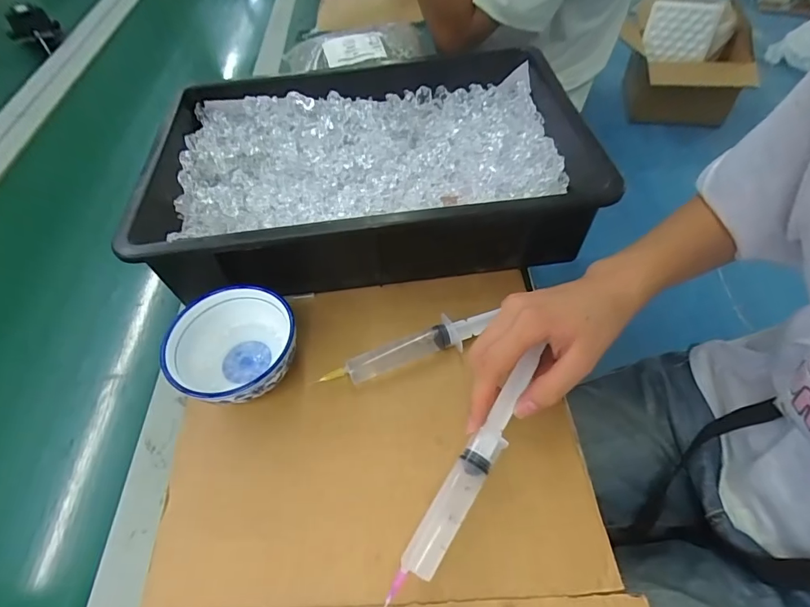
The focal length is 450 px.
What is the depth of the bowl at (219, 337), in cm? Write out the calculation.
Opposite edges: (161, 346), (295, 346)
Physical size ≈ 10.7 cm
Apparent size = 295 - 161 = 134 px
Depth = focal length * physical size / apparent size = 450 * 10.7 / 134 = 35.9 cm
